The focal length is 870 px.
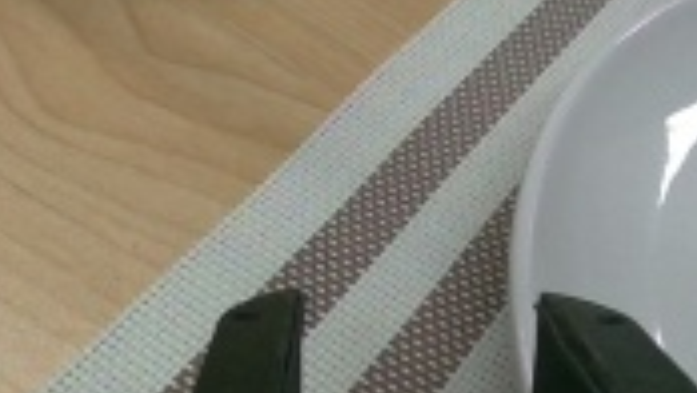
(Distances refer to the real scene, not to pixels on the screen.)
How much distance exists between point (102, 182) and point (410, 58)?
0.069 metres

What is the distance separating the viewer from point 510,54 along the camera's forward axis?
0.622ft

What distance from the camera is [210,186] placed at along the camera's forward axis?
158mm

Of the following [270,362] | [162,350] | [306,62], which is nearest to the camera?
[270,362]

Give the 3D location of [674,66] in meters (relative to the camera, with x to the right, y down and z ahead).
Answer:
(0.063, -0.025, 0.173)

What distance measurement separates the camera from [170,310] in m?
0.140

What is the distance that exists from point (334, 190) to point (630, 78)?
5.9cm

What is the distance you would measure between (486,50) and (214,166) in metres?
0.066

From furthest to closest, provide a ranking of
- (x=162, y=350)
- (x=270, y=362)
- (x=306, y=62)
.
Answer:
(x=306, y=62)
(x=162, y=350)
(x=270, y=362)

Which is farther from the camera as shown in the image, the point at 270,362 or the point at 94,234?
the point at 94,234

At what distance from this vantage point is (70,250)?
146 millimetres

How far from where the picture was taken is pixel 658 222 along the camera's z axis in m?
0.157

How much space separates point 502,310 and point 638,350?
0.062 metres

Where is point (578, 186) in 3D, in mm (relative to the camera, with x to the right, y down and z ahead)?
(39, -1, 150)

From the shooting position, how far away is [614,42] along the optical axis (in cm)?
16.6

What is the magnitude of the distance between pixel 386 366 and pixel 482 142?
5.4 cm

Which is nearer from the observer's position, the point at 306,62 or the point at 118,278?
the point at 118,278

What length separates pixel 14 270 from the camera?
14.3cm

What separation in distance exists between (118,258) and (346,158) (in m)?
0.046

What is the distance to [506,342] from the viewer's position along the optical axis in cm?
14.4

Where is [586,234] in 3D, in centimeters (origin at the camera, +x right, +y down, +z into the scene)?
(4.0, 0.7, 14.7)

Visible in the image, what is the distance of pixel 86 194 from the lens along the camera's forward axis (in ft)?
0.505
